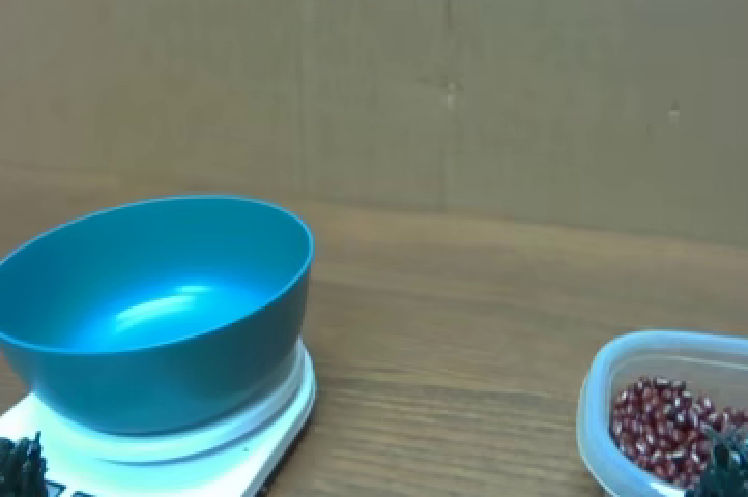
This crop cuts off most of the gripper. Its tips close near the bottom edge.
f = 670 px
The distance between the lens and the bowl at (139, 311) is 16.4in.
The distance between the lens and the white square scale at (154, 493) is 12.3in.
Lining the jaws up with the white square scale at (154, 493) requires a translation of 4.1in to the left and 6.7in down.
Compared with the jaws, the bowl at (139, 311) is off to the left.
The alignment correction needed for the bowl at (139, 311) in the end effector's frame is 5.9in to the left and 5.9in down.
